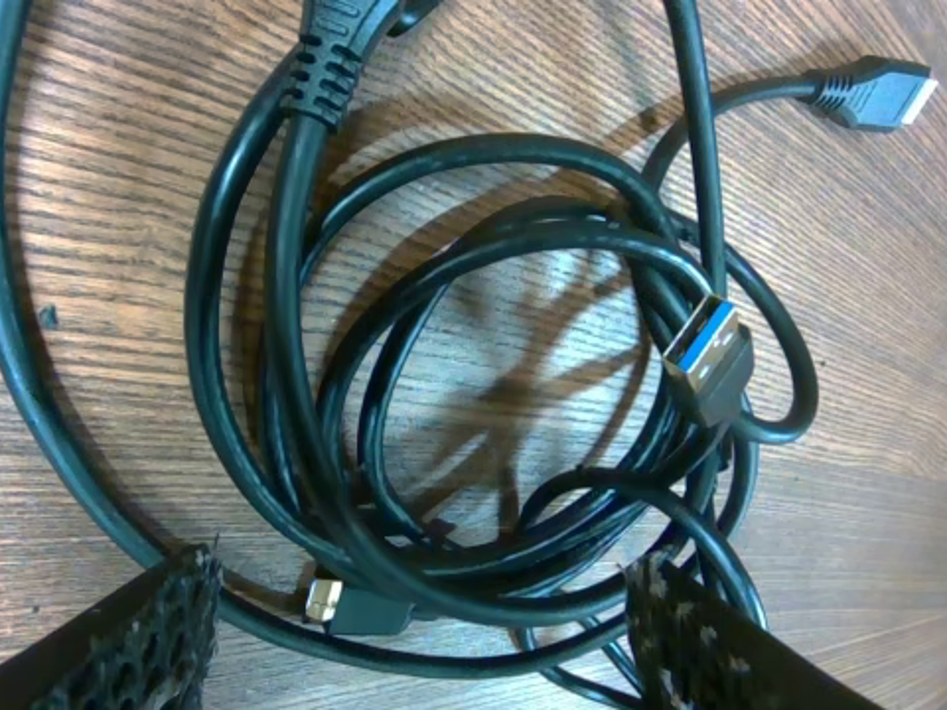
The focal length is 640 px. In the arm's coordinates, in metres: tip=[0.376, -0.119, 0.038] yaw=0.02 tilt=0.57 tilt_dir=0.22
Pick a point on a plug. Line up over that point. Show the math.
Plug: at (876, 89)
Spot straight below the gripper: (352, 501)
Offset right in the image ≈ 0.181 m
Offset up in the image ≈ 0.076 m
Image right, in the arm's axes = (cos(yaw), sin(yaw)) = (cos(0.02), sin(0.02)) = (1.000, 0.020)
Image up, in the arm's axes = (-sin(yaw), cos(yaw)) = (-0.020, 1.000)
Move = offset right × image right + offset up × image up = 0.181 × (1.000, 0.020) + 0.076 × (-0.020, 1.000) = (0.179, 0.080) m
New position = tip + move = (0.376, -0.119) + (0.179, 0.080) = (0.555, -0.039) m
Length of the move = √(0.179² + 0.080²) = 0.196 m
Lined up before the move (within 0.02 m)? 0.196 ≥ 0.02, so no
